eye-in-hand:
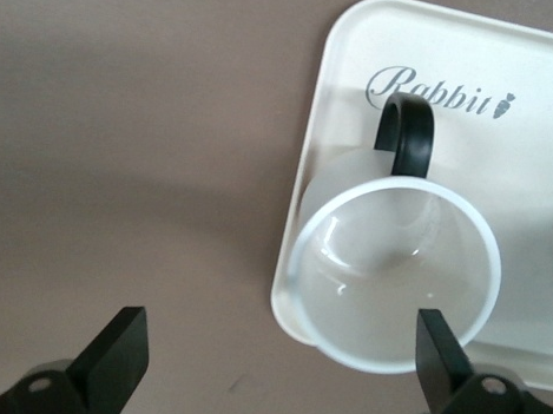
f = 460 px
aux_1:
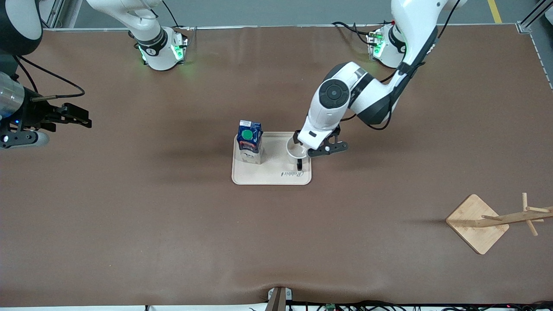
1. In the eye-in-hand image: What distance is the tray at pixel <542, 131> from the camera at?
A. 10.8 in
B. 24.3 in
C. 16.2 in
A
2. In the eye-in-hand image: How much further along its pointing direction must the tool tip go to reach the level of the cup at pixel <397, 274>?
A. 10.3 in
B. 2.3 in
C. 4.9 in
C
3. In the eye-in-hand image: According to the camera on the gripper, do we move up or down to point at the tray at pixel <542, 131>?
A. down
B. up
B
